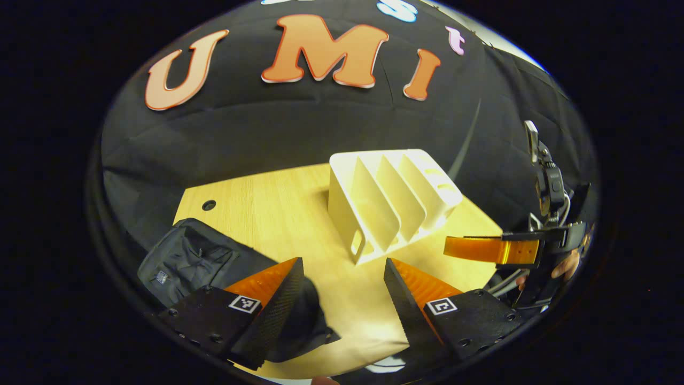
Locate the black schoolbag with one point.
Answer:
[186, 259]

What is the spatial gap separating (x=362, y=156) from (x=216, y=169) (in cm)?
53.4

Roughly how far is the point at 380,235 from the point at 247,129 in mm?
547

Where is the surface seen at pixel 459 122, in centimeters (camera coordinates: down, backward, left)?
(-53.6, -79.8, -76.2)

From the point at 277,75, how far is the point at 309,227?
0.512 meters

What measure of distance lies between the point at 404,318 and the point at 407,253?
38.3 cm

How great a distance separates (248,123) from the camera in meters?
0.444

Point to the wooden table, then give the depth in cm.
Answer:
(278, 214), 48.2 cm

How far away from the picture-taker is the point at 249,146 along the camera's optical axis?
515 mm

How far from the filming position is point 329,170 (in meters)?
0.696

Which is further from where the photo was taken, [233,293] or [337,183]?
[337,183]

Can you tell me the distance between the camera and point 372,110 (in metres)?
0.580

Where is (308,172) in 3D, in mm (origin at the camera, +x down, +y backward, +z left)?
(-110, -670, 128)

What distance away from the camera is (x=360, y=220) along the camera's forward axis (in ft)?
1.043

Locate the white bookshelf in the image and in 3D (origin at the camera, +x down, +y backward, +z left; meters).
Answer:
[389, 203], at (0.017, -0.356, -0.106)

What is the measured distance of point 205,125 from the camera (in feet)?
1.220

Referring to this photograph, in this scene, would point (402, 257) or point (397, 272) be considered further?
point (402, 257)

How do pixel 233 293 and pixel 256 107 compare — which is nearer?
pixel 233 293

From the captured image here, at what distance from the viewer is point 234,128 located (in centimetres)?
43.6

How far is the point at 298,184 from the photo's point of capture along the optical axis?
0.605 metres
